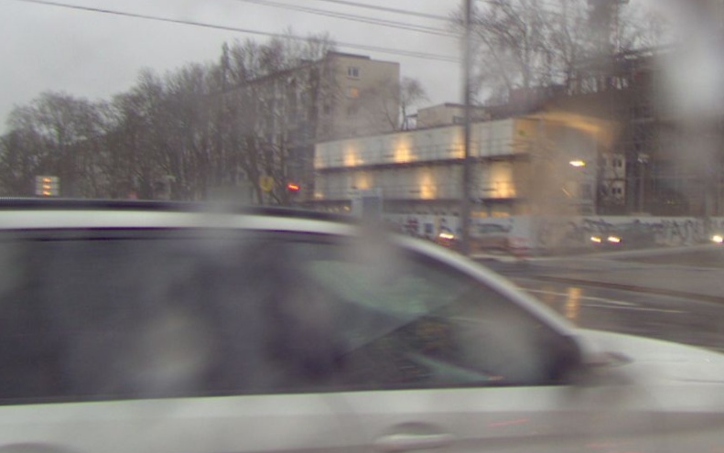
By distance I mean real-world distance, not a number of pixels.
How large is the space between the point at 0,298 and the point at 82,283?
0.63 feet

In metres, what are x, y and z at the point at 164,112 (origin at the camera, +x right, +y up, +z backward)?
(-11.69, 6.56, -53.72)

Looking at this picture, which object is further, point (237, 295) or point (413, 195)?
point (413, 195)

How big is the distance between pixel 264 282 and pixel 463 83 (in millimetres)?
31713

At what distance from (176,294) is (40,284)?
34 cm

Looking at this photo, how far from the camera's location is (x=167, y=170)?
48628 millimetres

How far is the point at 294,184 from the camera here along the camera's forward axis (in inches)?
1856

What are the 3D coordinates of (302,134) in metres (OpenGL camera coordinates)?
(-3.10, 4.59, -46.93)

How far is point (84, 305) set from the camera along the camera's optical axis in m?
2.69

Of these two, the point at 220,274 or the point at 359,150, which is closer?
the point at 220,274

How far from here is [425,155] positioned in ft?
229

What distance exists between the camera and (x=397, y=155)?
73943 millimetres

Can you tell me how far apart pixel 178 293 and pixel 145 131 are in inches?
2078

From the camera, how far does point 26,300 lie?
231 cm

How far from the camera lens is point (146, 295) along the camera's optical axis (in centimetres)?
235

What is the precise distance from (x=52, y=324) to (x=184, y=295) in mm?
1384

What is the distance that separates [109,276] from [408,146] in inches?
2773

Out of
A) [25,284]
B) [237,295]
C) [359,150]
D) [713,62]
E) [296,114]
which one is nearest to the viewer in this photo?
[25,284]

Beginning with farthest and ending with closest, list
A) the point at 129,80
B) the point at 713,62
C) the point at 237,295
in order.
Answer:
the point at 713,62, the point at 129,80, the point at 237,295

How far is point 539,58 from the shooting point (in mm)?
30068

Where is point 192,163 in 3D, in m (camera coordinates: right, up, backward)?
(-10.53, 3.79, -56.64)

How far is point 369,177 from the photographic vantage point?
77641mm

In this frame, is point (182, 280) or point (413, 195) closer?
point (182, 280)
